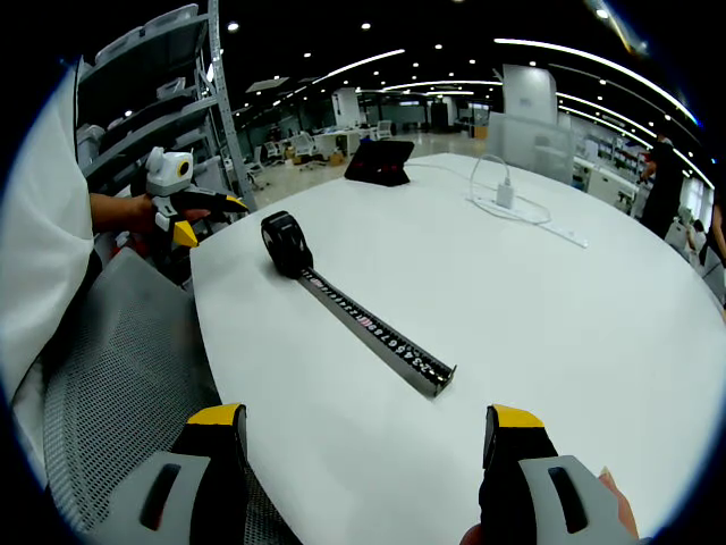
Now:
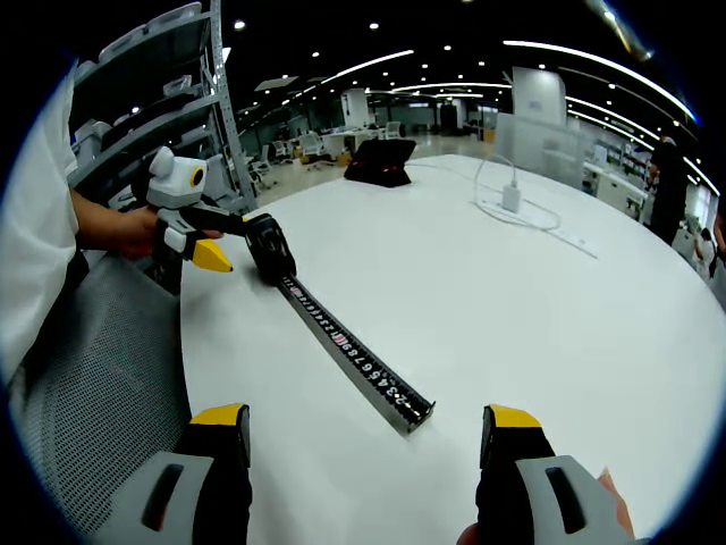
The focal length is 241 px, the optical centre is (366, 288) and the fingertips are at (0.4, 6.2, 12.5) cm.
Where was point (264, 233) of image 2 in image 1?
[284, 229]
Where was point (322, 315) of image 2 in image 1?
[345, 301]
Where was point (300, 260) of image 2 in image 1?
[315, 255]
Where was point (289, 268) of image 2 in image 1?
[307, 261]
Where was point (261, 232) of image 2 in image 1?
[281, 228]
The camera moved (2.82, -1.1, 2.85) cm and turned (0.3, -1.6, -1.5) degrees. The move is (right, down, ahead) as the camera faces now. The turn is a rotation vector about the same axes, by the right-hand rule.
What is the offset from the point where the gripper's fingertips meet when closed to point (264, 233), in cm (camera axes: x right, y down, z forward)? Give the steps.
Same point in image 1: (284, 229)
Lens distortion: too large to triangulate
Depth by eye ≈ 27.8 cm
Right of the camera ≈ -12.8 cm
Down from the camera ≈ -6.9 cm
From the fingertips = (right, down, depth) − fingertips = (-12.8, -6.9, 27.8) − (0.4, 6.2, 12.5) = (-13.2, -13.1, 15.3) cm
Between the fingers? no
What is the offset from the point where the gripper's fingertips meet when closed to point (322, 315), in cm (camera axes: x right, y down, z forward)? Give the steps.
Same point in image 1: (345, 301)
Lens distortion: small
Without the rotation = (345, 301) rotated by (-0.3, 1.6, 1.5) degrees = (351, 302)
Parallax in x = 351 − 322 = 29 px
Pixels from centre = 351 − 366 = -15 px
Depth = (focal length × move right − pixels from centre × move ahead) ÷ parallax = (241 × 2.82 − (-15) × 2.85) ÷ 29 = (679.62 − (-42.75)) ÷ 29 = 722.37 ÷ 29 = 24.9 cm
Right of the camera = (x − centre x) × depth ÷ focal length = (322 − 366) × 24.9 ÷ 241 = -4.5 cm
Down from the camera = (y − centre y) × depth ÷ focal length = (315 − 288) × 24.9 ÷ 241 = 2.8 cm
From the fingertips = (right, down, depth) − fingertips = (-4.5, 2.8, 24.9) − (0.4, 6.2, 12.5) = (-4.9, -3.4, 12.4) cm
Between the fingers? no
